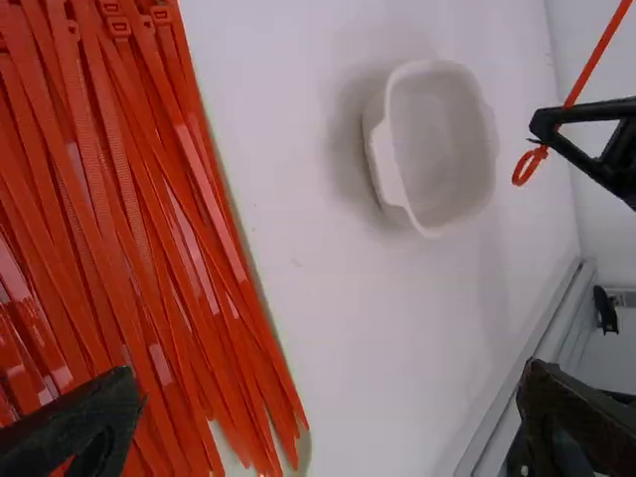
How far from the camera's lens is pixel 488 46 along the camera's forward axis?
1.767 feet

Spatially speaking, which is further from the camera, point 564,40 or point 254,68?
point 564,40

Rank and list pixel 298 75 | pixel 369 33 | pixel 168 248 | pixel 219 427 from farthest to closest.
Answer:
pixel 369 33 > pixel 298 75 > pixel 219 427 > pixel 168 248

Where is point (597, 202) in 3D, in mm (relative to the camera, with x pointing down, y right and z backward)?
(-87, 593, -840)

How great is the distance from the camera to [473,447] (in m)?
0.428

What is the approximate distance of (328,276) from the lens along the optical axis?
286mm

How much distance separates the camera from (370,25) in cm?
33.9

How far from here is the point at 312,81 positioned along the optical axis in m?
0.284

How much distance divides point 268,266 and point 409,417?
0.216 m

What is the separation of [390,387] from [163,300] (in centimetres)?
22.2

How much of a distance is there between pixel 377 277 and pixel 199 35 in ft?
0.713

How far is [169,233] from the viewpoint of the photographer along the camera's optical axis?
192 millimetres

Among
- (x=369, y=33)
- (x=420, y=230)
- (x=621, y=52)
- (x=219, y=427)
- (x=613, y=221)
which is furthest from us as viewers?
(x=613, y=221)

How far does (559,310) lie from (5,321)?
0.743m

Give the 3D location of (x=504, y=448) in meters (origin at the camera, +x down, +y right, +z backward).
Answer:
(0.227, 0.195, -0.422)

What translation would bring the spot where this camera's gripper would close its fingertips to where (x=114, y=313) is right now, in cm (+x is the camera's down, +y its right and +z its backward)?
(-0.2, -9.5, -7.8)

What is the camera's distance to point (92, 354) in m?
0.164

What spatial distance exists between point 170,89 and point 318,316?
0.171m

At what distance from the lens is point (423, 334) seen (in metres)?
0.380

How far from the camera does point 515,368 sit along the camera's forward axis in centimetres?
54.6

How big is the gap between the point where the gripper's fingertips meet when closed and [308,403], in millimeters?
189

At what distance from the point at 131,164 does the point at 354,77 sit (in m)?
0.205

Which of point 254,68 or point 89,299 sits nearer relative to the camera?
point 89,299

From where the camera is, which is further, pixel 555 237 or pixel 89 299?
pixel 555 237

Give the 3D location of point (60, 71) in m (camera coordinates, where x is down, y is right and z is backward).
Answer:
(-0.070, -0.110, -0.158)

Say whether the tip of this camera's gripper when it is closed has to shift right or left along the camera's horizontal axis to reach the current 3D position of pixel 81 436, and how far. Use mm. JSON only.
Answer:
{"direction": "left", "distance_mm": 47}

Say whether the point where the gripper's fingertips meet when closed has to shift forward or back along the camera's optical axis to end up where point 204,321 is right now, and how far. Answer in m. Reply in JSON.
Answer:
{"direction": "forward", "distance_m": 0.109}
